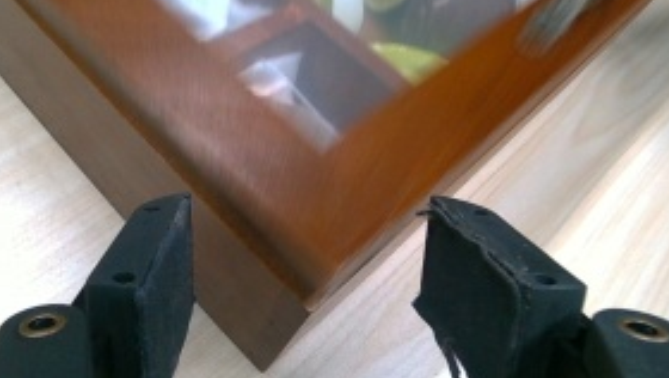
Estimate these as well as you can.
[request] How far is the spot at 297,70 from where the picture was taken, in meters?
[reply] 0.139m
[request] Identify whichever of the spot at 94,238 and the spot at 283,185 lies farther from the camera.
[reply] The spot at 94,238
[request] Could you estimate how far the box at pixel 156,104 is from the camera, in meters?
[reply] 0.109m
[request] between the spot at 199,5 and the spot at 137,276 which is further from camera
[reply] The spot at 199,5
